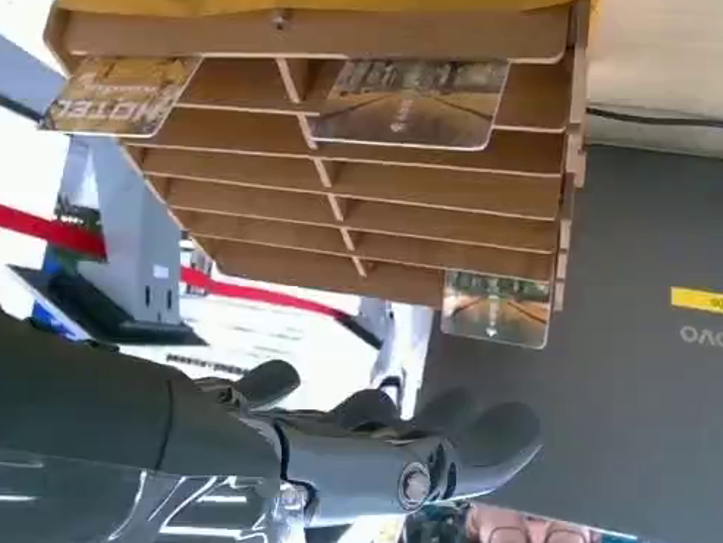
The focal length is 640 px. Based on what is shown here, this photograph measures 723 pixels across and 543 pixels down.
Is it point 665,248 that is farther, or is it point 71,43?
point 665,248

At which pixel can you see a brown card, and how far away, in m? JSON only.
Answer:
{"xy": [414, 101], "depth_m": 0.195}

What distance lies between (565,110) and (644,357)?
21.7cm

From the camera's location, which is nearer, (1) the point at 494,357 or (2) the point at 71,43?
(2) the point at 71,43

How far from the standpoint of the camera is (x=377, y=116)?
19.4cm

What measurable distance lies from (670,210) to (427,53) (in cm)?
28.3

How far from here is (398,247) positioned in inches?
12.83

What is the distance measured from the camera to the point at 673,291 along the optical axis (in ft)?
1.29

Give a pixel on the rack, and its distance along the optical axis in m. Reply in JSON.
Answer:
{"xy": [333, 179], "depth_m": 0.287}

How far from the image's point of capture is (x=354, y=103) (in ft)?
0.66

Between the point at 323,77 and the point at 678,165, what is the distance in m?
0.30

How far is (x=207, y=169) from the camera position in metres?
0.31

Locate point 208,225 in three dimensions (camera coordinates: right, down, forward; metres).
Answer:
(-0.086, -0.026, 0.357)

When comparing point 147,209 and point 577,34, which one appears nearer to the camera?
point 577,34

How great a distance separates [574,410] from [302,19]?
267 mm

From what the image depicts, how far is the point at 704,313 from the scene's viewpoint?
386 millimetres

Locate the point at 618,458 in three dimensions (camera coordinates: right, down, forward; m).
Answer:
(0.143, 0.104, 0.355)

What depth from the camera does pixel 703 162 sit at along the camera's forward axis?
1.409 ft

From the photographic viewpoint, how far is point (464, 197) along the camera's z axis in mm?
273
